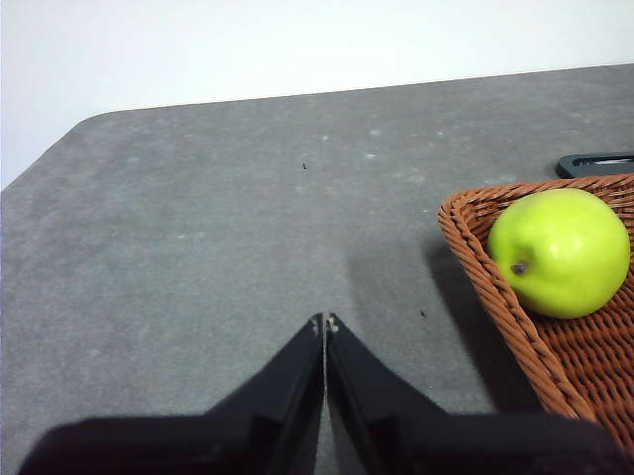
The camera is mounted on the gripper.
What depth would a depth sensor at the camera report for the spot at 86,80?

The distance between the lens and the spot at 86,80 is 684 mm.

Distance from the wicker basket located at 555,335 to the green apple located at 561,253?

The green apple located at 561,253 and the wicker basket located at 555,335 sit about 57 mm from each other.

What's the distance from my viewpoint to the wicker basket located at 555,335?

The depth of the wicker basket located at 555,335 is 260 mm.

